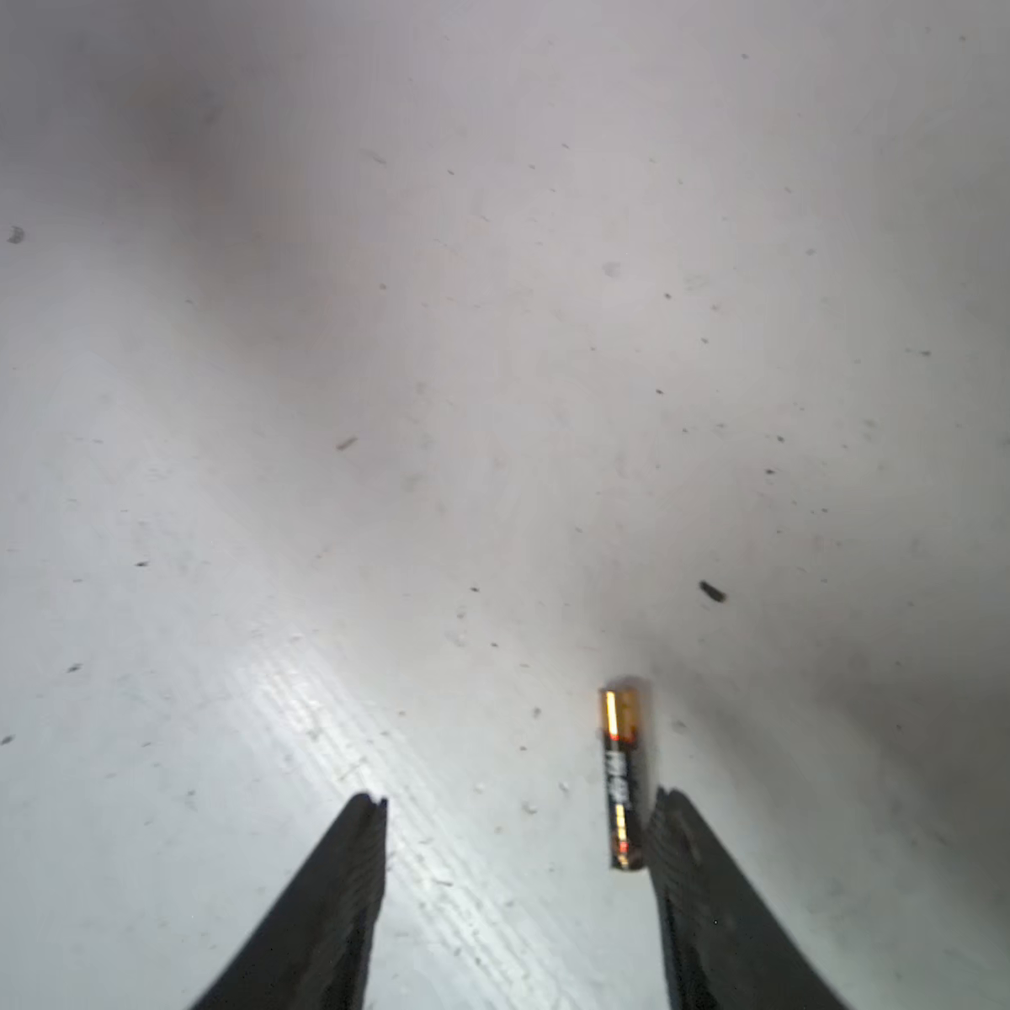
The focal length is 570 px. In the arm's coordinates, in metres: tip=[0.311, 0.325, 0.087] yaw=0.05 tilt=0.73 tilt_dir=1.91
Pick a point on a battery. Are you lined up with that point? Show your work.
Battery: at (619, 703)
Going straight down, the gripper lands at: (575, 740)
Gap right in the picture ≈ 0.013 m
Gap up in the picture ≈ 0.010 m
Picture right, in the arm's axes = (cos(yaw), sin(yaw)) = (cos(0.05), sin(0.05)) = (0.999, 0.050)
Picture up, in the arm's axes = (-sin(yaw), cos(yaw)) = (-0.050, 0.999)
Move = gap right · picture right + gap up · picture up = 0.013 · (0.999, 0.050) + 0.010 · (-0.050, 0.999) = (0.012, 0.011) m
New position = tip + move = (0.311, 0.325) + (0.012, 0.011) = (0.323, 0.336) m
Distance to move = √(0.012² + 0.011²) = 0.016 m
Lined up (within 0.02 m)? 0.016 < 0.02, so yes
